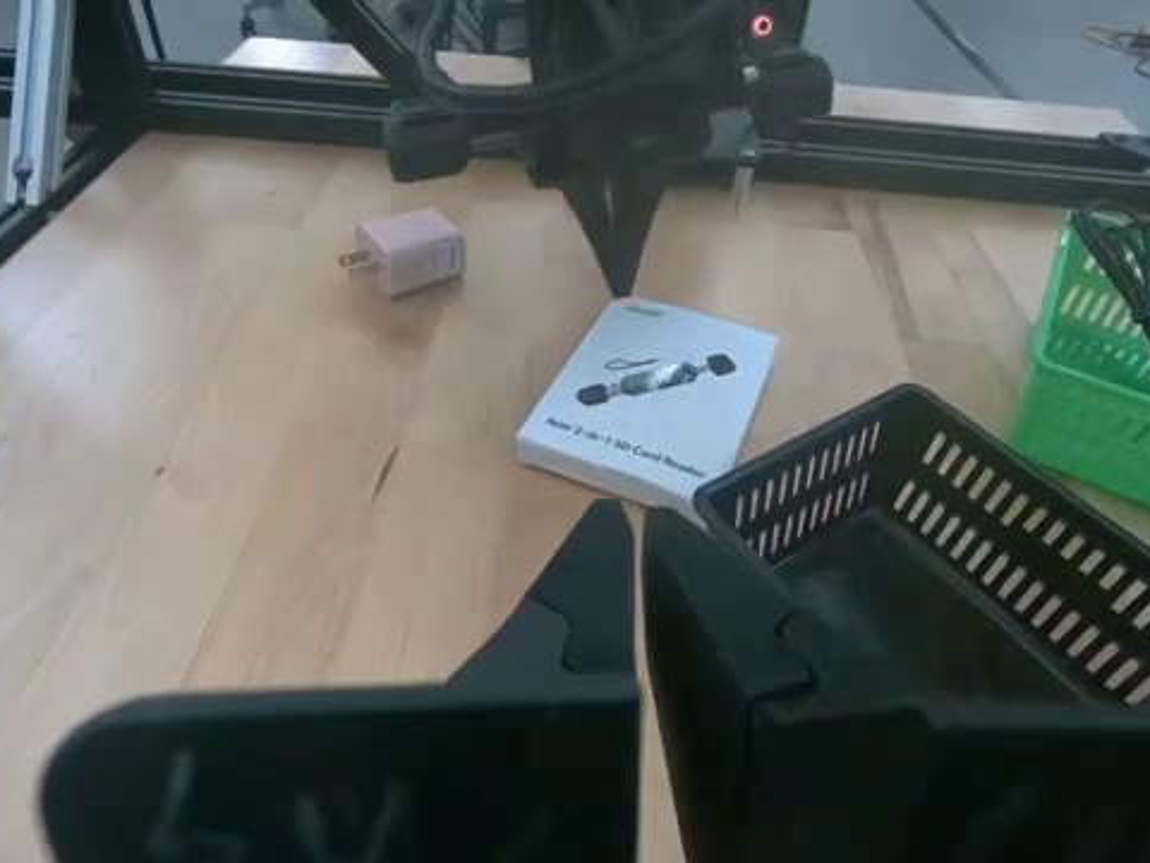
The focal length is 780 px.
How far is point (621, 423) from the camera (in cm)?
32.1
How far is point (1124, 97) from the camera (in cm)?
310.8
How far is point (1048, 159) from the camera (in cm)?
55.2
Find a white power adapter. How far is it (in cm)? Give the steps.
Pixel: (408, 252)
Edges: (345, 267), (461, 238)
Span in the image = √((461 - 345)² + (267 - 238)²) = 120 px
Actual span ≈ 6.4 cm
Distance from the camera = focal length · actual span / span in the image = 780 · 6.4 / 120 = 41.6 cm
